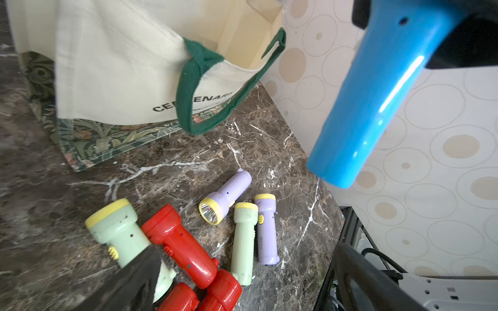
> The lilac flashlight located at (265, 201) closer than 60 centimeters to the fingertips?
Yep
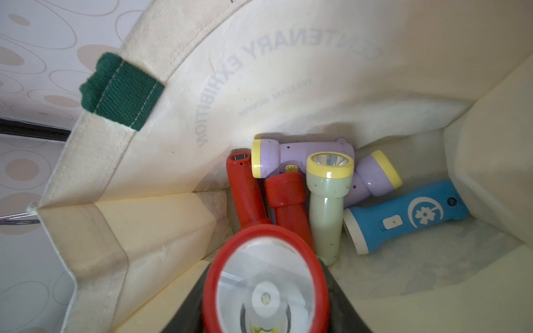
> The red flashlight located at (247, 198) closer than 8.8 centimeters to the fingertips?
Nope
